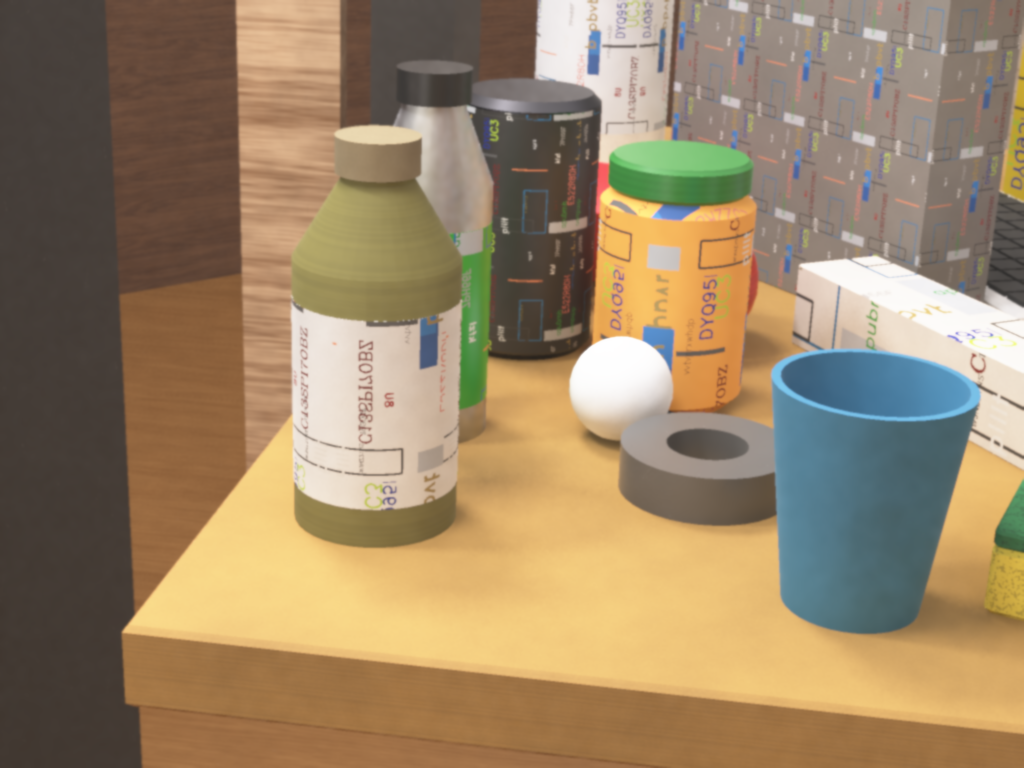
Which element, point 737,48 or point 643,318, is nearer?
point 643,318

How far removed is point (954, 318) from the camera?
0.738 m

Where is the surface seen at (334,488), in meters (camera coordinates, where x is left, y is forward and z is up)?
(0.063, 0.591, -0.037)

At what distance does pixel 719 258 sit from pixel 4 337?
699mm

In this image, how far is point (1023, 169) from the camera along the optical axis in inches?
42.72

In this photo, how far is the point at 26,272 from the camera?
125.5 centimetres

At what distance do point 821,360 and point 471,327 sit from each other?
16.1 cm

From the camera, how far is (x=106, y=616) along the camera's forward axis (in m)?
1.481

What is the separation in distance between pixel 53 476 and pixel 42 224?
8.07 inches

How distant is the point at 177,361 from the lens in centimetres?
344.5

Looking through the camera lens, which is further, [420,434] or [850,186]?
[850,186]

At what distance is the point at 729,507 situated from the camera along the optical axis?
622mm

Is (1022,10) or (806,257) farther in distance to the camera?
(806,257)

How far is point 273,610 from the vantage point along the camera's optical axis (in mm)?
551

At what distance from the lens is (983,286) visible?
2.801 feet

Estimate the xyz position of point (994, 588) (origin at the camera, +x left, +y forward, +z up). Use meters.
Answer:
(-0.161, 0.562, -0.068)

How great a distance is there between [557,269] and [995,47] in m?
0.239
